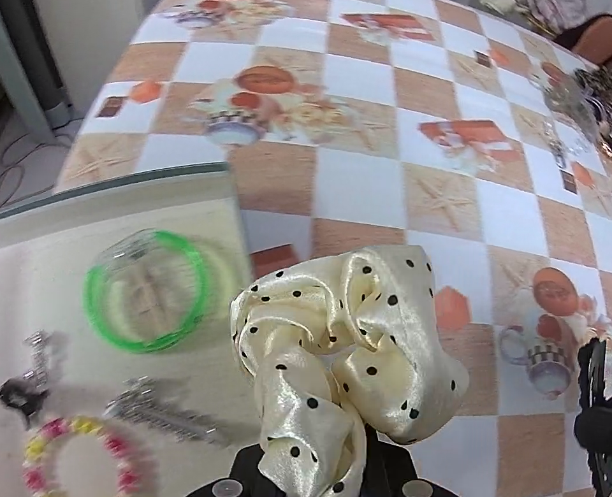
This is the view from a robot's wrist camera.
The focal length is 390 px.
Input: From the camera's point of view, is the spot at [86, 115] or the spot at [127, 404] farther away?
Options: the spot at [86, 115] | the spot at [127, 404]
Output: the spot at [86, 115]
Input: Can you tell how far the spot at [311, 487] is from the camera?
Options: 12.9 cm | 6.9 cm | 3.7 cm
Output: 6.9 cm
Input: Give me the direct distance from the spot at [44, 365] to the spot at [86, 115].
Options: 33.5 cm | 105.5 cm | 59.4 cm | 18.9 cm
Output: 105.5 cm
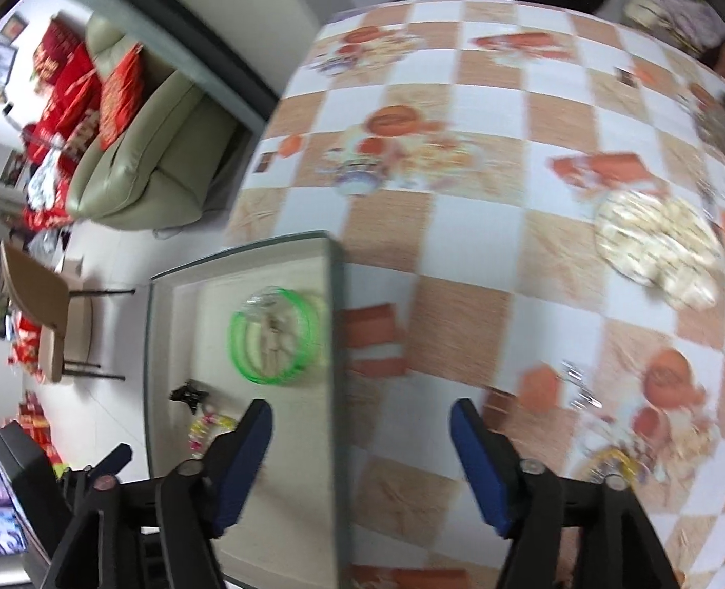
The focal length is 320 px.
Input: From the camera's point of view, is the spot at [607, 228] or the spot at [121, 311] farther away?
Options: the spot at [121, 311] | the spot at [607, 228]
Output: the spot at [121, 311]
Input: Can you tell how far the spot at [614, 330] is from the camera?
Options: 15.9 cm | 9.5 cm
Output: 15.9 cm
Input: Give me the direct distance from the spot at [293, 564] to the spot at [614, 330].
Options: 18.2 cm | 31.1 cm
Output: 31.1 cm
